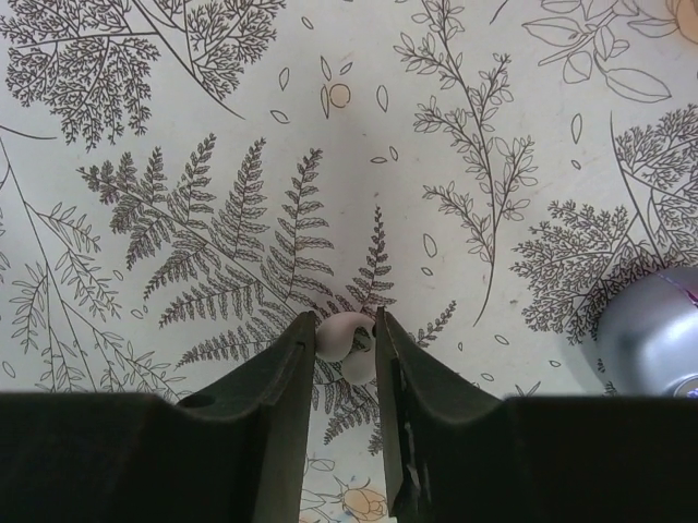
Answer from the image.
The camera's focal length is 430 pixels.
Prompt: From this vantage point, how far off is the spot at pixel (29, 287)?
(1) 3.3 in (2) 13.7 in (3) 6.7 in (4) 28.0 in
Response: (3) 6.7 in

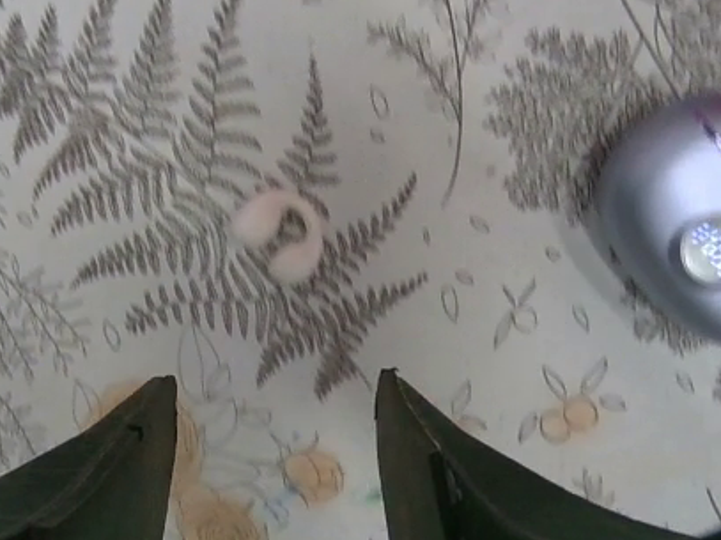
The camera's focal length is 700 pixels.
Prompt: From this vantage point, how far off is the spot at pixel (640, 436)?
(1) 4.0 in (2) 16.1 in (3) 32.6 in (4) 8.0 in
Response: (4) 8.0 in

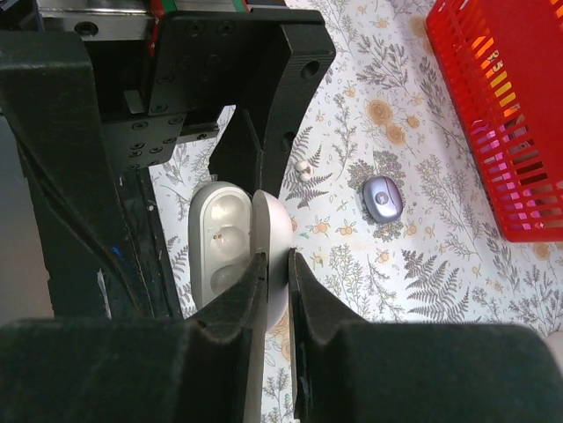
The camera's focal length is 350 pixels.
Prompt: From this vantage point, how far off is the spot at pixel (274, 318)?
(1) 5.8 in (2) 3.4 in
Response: (1) 5.8 in

